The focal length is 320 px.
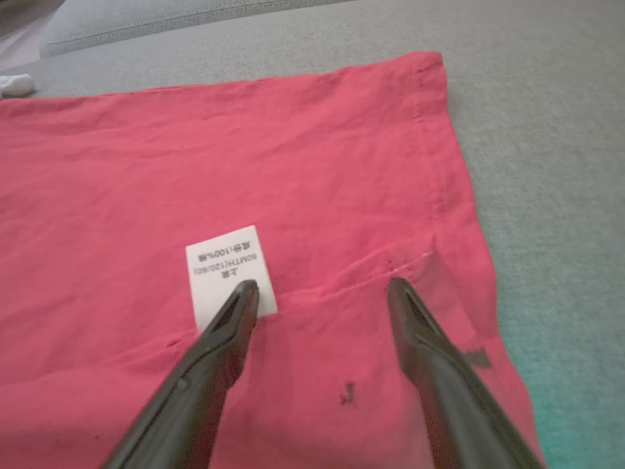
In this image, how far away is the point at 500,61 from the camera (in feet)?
0.660

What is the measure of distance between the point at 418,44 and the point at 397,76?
0.242 feet

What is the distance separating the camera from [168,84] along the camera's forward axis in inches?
8.72

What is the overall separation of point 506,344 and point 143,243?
143 mm

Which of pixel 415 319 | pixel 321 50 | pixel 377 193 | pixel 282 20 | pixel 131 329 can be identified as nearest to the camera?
pixel 415 319

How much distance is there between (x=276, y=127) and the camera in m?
0.169

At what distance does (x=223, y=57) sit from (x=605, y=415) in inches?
11.08

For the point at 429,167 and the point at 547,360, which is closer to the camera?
the point at 547,360

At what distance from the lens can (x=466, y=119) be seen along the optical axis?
169 millimetres

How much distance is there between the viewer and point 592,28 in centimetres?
22.8

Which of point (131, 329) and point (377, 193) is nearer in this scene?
point (131, 329)

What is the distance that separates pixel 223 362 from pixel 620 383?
0.399ft

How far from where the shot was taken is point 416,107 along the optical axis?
0.540 feet

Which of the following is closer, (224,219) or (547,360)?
(547,360)

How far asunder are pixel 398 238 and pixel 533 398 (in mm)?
68

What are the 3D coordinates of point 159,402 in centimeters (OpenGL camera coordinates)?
(-3.2, -3.5, -6.4)

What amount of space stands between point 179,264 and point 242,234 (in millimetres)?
31

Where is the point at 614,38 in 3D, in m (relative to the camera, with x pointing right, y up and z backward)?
(0.208, 0.136, -0.218)

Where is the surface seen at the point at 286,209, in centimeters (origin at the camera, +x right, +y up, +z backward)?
(-1.1, 1.0, -13.6)

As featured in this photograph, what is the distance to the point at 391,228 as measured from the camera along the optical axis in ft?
0.415

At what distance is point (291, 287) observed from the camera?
11.6cm

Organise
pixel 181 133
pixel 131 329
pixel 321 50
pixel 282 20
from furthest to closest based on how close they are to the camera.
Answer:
pixel 282 20 → pixel 321 50 → pixel 181 133 → pixel 131 329

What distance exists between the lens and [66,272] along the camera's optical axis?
0.430ft
